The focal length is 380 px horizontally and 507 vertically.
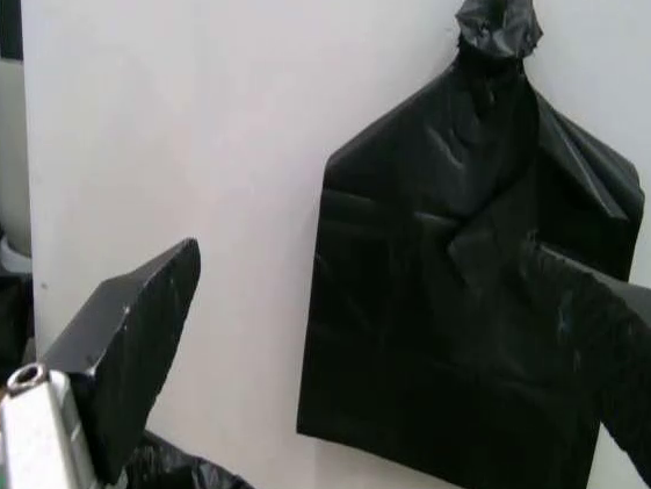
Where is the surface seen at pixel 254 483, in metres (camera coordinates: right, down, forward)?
(-0.113, 0.284, 0.591)

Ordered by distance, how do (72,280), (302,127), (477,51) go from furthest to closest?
(72,280), (302,127), (477,51)

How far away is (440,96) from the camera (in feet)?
1.282

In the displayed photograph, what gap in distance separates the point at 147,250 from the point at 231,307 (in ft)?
0.542

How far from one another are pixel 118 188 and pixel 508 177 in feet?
1.873

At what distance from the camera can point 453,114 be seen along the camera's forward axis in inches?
15.27

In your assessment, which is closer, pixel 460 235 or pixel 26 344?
pixel 460 235

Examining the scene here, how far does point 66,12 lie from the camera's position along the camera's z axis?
1.960 feet

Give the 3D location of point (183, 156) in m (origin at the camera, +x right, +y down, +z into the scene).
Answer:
(-0.211, -0.098, 0.553)

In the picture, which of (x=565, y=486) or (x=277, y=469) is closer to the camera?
(x=565, y=486)

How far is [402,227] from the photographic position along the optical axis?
0.414m

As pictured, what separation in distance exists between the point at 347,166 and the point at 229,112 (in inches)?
7.73

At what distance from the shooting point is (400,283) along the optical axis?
421mm

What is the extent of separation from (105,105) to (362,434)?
544 millimetres

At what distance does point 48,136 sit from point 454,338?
710 millimetres

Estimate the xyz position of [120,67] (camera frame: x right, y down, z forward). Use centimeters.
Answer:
(-32.1, -20.6, 57.4)

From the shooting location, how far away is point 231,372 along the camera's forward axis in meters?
0.574

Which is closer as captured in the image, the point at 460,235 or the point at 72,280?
the point at 460,235

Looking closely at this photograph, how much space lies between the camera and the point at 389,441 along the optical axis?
45.4 centimetres

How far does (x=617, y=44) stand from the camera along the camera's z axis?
14.29 inches

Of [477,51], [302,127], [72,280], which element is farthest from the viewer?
[72,280]

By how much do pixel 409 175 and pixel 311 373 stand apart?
213 millimetres

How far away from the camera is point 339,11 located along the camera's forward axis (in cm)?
44.9
